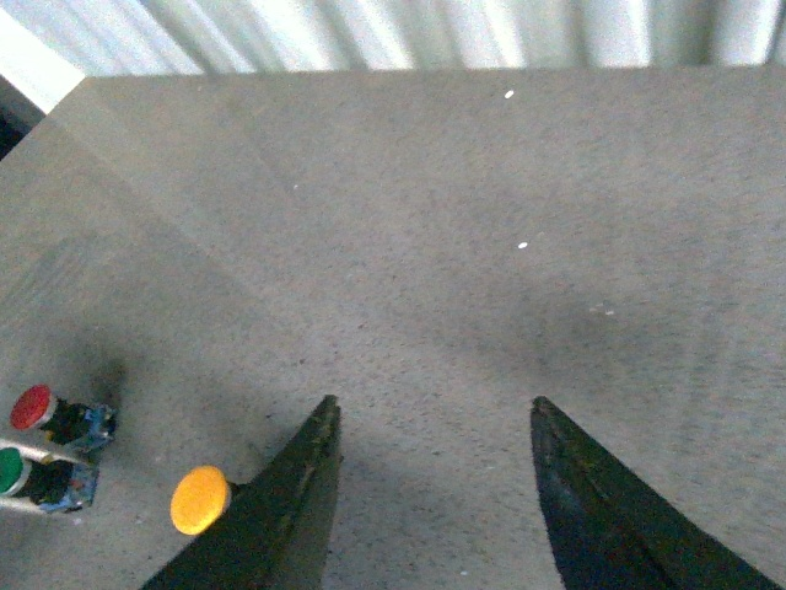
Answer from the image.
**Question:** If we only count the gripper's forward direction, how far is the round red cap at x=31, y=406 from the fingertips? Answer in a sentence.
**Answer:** Only counting the approach direction, the round red cap at x=31, y=406 is forward of the fingertip plane by 213 millimeters.

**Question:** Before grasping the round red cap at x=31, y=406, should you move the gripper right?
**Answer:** no

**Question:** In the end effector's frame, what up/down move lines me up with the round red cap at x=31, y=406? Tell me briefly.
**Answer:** It's 195 millimeters down.

